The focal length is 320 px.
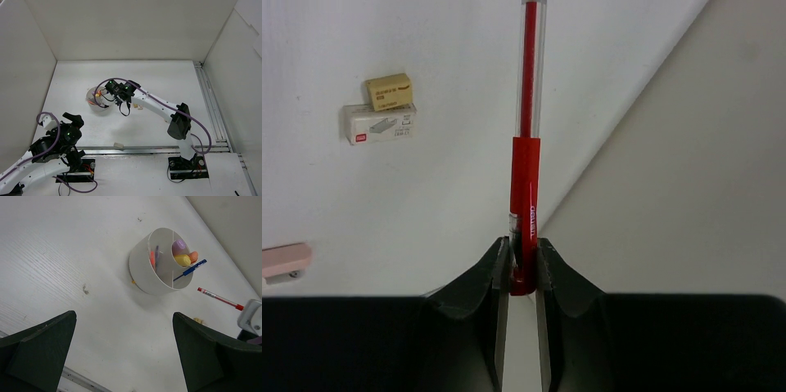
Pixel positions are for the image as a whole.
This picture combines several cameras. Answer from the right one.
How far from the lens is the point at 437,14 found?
0.781 ft

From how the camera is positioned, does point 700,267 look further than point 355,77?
Yes

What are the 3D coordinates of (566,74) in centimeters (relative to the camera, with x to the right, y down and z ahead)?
(5.3, -14.3, 38.2)

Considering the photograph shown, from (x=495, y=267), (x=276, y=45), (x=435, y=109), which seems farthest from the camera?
(x=435, y=109)

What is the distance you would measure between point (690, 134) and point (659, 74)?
110mm

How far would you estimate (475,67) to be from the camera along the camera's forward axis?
0.974 feet

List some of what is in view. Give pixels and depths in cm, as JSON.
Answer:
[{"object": "white eraser", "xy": [379, 123], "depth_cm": 26.5}, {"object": "cream eraser", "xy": [389, 88], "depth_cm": 25.0}, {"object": "red pen", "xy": [528, 140], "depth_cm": 11.8}]

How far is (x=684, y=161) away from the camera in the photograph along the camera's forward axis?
0.514 meters

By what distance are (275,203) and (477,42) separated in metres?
0.227

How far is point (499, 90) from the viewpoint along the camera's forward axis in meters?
0.339

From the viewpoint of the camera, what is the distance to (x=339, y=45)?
0.706 ft

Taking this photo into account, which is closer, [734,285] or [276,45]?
[276,45]

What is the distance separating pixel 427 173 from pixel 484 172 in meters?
0.091

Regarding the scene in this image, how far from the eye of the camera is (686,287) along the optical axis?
546 mm

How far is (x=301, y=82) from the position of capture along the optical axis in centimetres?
21.9

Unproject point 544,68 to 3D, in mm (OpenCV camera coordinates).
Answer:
(26, -138, 351)

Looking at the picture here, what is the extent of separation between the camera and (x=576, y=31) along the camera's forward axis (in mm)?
337

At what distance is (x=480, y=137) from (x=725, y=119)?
354 mm
